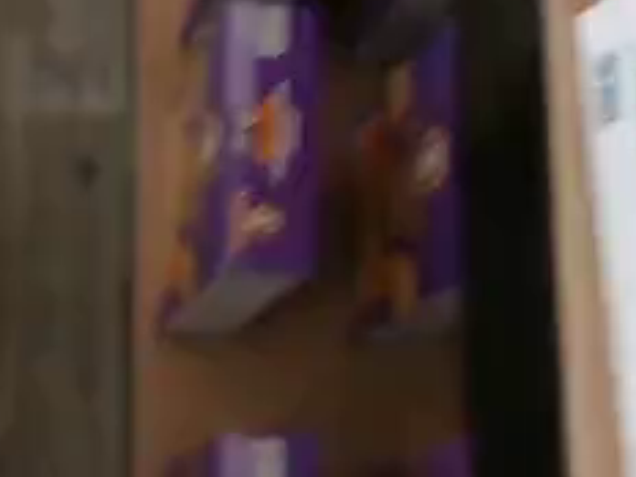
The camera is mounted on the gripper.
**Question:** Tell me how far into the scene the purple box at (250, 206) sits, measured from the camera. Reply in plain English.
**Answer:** The purple box at (250, 206) sits about 80.0 cm away.

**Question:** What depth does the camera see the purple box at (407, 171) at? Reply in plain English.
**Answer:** That's 89.9 cm.

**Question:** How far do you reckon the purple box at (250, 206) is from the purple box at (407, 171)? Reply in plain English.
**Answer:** I get 13.5 cm.

